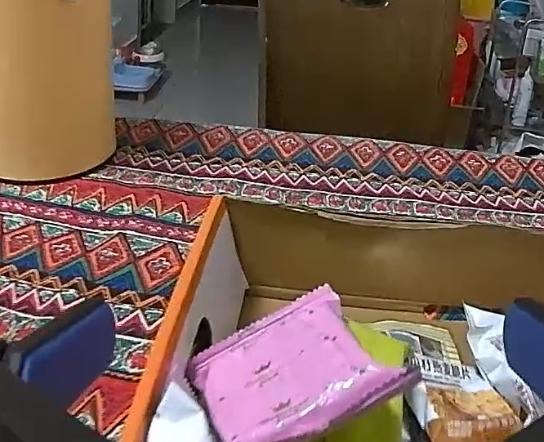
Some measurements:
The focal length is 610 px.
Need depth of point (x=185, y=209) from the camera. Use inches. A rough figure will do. Approximately 19 inches
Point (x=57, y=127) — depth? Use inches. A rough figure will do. Approximately 19 inches
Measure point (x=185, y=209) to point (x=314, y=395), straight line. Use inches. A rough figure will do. Approximately 12 inches
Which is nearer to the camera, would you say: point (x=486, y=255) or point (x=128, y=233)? Point (x=486, y=255)
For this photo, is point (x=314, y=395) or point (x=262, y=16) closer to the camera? Point (x=314, y=395)
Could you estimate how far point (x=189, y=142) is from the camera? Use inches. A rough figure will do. Approximately 23 inches
